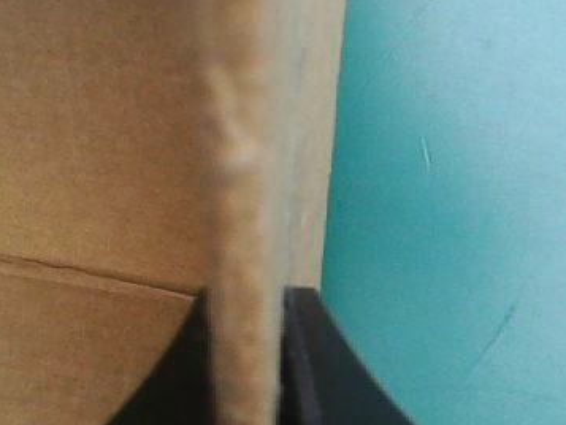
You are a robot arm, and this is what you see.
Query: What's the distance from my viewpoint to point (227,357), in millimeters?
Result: 98 mm.
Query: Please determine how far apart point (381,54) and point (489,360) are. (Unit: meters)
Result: 0.098 m.
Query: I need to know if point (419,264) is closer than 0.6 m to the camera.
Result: Yes.
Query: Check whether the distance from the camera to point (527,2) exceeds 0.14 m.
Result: Yes.
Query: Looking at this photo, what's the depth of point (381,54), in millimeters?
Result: 238 mm.
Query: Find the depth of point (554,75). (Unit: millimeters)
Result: 231 mm.
